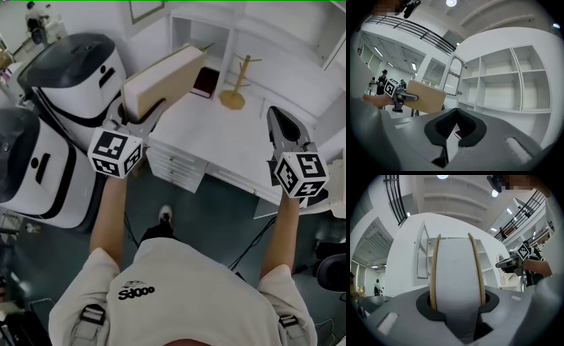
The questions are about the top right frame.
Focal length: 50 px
Of the held book at pixel (425, 97) and the spot at pixel (428, 50), the one in front from the camera's view is the held book at pixel (425, 97).
From the lens, the spot at pixel (464, 66) is about 79 centimetres away.
Looking at the spot at pixel (439, 103) and the spot at pixel (430, 58), what sits nearer the lens is the spot at pixel (439, 103).
The spot at pixel (413, 55) has a depth from the camera of 174 centimetres.
The estimated depth of the spot at pixel (436, 39) from the camera is 174 centimetres.
